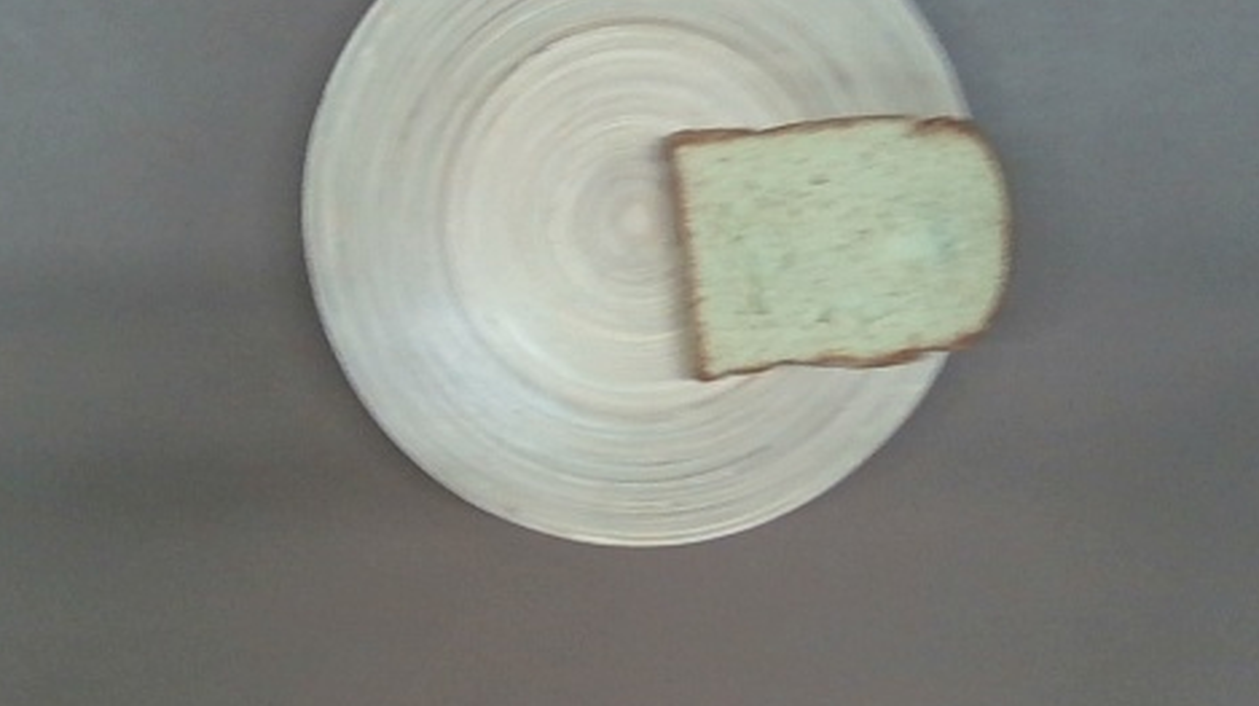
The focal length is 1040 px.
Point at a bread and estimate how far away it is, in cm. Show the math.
Location: (849, 242)
Endpoints: (686, 257), (1007, 229)
Size in the image = √((1007 − 686)² + (257 − 229)²) = 322 px
Real size ≈ 14.0 cm
Depth = focal length × real size / size in the image = 1040 × 14.0 / 322 = 45.2 cm
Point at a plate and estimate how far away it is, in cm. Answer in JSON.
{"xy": [492, 250], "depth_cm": 49.9}
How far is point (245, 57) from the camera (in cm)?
48.8
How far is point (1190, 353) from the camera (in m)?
0.521
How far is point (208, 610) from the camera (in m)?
0.546
